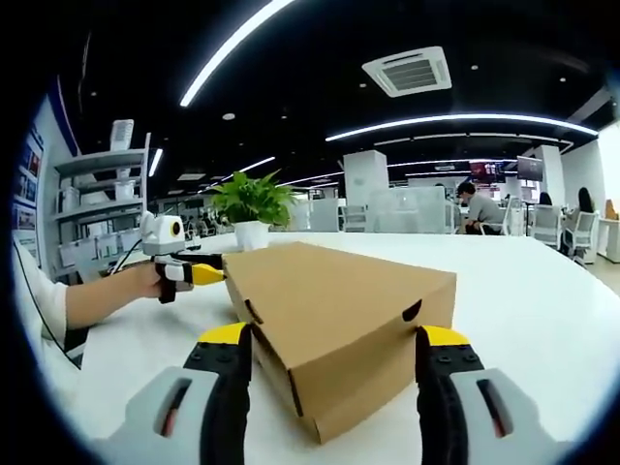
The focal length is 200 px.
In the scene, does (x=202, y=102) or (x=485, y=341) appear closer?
(x=485, y=341)

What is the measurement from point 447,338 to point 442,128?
5.037 metres

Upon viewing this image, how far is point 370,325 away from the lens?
0.096 meters

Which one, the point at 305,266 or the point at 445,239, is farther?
the point at 445,239

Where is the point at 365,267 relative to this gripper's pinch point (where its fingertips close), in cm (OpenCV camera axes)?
(2.5, -2.6, 5.7)

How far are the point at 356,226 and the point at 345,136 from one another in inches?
81.99

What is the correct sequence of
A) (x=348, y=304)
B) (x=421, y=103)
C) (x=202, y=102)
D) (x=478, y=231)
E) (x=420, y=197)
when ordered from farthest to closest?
(x=421, y=103) > (x=202, y=102) > (x=478, y=231) > (x=420, y=197) > (x=348, y=304)

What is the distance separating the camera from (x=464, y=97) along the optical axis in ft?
7.135

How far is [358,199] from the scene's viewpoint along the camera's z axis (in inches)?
203.23

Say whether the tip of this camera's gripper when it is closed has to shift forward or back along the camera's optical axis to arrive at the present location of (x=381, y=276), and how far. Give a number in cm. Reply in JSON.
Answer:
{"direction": "forward", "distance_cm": 3.2}

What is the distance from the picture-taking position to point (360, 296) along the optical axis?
0.128m

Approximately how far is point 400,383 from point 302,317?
0.307 feet

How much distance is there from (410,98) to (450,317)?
11.765ft

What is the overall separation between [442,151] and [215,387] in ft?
20.792

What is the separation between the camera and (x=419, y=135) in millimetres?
4123

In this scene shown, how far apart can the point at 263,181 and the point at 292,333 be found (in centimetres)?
77.7

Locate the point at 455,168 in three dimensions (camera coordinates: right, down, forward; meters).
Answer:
(3.685, -1.934, 4.742)

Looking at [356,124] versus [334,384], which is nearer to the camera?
[334,384]

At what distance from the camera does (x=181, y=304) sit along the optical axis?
1.048 ft

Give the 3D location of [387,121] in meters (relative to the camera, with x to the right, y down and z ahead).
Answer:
(1.201, -2.233, 3.410)

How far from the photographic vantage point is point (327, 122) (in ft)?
11.552

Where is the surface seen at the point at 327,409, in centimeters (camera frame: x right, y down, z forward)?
(0.1, 9.4, 8.1)

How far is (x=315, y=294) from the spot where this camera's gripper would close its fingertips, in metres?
0.027

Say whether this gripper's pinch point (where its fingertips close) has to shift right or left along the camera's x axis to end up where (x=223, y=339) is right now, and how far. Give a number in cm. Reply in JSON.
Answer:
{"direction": "left", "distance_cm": 6.3}

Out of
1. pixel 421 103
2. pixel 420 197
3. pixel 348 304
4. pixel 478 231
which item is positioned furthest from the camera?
pixel 421 103

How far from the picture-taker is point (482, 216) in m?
1.867

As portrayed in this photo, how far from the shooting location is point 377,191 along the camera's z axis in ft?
3.755
